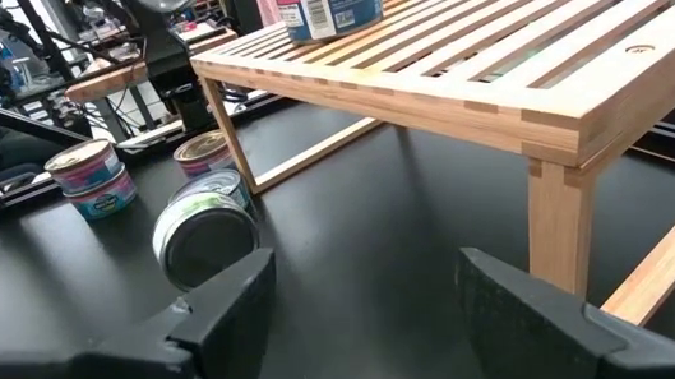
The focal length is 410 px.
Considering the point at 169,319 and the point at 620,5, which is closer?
the point at 169,319

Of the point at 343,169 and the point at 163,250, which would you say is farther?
the point at 343,169

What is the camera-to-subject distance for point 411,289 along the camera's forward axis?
0.32m

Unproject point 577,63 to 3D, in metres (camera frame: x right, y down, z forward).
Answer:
(0.098, -0.052, 0.172)

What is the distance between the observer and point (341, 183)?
18.90 inches

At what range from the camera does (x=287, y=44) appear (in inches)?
13.69

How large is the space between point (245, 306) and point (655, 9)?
0.23m

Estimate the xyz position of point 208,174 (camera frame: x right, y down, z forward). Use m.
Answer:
(-0.168, -0.020, 0.537)

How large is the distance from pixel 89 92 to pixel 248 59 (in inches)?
58.70

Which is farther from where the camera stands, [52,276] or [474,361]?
[52,276]

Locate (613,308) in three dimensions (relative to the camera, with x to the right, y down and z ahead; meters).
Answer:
(0.168, 0.072, 0.253)

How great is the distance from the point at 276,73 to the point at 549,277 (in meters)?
0.20

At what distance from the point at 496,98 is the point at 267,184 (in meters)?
0.39

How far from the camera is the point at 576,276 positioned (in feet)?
0.53

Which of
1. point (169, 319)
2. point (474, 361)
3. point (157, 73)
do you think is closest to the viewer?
point (169, 319)

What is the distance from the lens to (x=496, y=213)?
0.37m

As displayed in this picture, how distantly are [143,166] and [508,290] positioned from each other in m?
0.72

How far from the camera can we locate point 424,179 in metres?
0.44

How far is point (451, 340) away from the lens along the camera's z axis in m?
0.27

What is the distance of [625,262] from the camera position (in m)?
0.29

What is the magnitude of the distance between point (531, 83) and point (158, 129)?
0.72 meters

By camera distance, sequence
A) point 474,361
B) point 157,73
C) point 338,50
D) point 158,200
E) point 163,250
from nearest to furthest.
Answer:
point 474,361 → point 338,50 → point 163,250 → point 158,200 → point 157,73

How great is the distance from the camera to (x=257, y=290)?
3.33 inches
